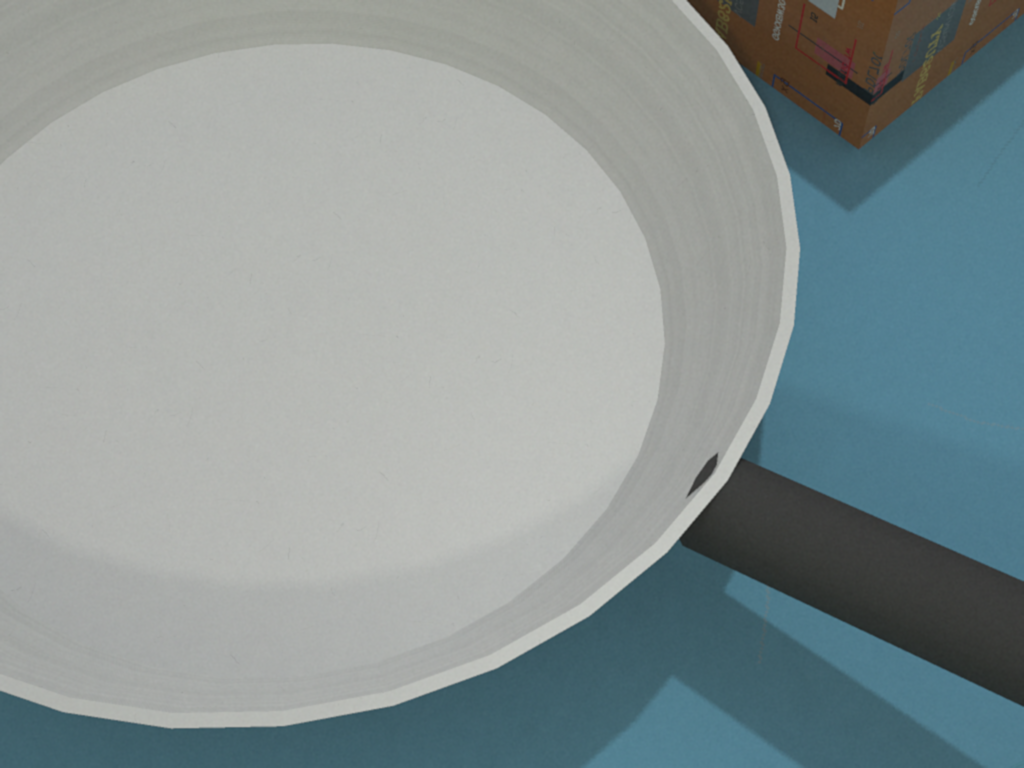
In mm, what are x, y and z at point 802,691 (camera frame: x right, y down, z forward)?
(63, 67, 367)

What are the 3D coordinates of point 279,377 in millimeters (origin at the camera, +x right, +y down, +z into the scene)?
(-56, -2, 406)

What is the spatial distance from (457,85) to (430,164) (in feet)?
0.093

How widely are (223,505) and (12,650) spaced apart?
0.063 meters

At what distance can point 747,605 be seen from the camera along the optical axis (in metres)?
0.378

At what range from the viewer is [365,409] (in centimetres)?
40.1

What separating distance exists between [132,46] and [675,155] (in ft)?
0.495

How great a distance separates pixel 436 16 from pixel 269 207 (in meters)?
0.071

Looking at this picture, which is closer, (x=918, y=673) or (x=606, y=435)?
(x=918, y=673)

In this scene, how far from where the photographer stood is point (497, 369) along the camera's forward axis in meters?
0.407

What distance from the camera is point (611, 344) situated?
411 mm

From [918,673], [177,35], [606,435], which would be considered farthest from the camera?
[177,35]

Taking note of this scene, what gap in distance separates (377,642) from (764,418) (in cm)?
10.8

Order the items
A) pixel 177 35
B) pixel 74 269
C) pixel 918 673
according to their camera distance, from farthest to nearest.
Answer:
pixel 177 35
pixel 74 269
pixel 918 673

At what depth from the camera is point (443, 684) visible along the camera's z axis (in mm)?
320

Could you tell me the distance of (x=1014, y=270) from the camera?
42.7 cm

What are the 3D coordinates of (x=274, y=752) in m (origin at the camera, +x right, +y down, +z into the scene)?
(-0.051, 0.079, 0.360)

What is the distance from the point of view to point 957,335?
41.7cm

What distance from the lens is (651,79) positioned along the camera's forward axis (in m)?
0.423

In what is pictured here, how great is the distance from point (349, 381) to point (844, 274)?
128mm

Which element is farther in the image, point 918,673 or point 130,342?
point 130,342

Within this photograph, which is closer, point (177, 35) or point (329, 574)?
point (329, 574)

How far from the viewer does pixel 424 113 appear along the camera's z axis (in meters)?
0.450
